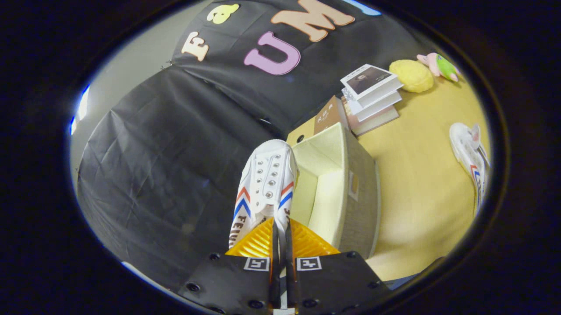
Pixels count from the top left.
**Question:** Given 300 mm, is point 187,176 nearer the camera than that?
(A) No
(B) Yes
**Answer:** (A) No

**Question:** Estimate the distance between the camera and point 346,129.
(A) 244 mm
(B) 1290 mm
(C) 740 mm
(D) 425 mm
**Answer:** (A) 244 mm

**Question:** Point 319,222 and point 187,176: distance?
(A) 1406 mm
(B) 670 mm
(C) 2947 mm
(D) 320 mm
**Answer:** (B) 670 mm

**Question:** Please compare point 284,70 and point 220,242 and say which is nearer to the camera.
(A) point 284,70
(B) point 220,242
**Answer:** (B) point 220,242

**Question:** Find the real distance, not the image one, between point 315,138 and point 330,95.
(A) 208 mm
(B) 310 mm
(C) 684 mm
(D) 460 mm
**Answer:** (C) 684 mm

**Question:** How far from the camera would you say point 315,138 is?
(A) 145 mm
(B) 1462 mm
(C) 314 mm
(D) 677 mm
**Answer:** (C) 314 mm

**Question:** Tell me how far into the scene point 330,95 sits, measured from the camera.
(A) 790 mm
(B) 1171 mm
(C) 1736 mm
**Answer:** (A) 790 mm

**Question:** From where this photo was taken, how far away is point 319,222?
(A) 81 mm
(B) 351 mm
(C) 168 mm
(D) 39 mm
**Answer:** (B) 351 mm

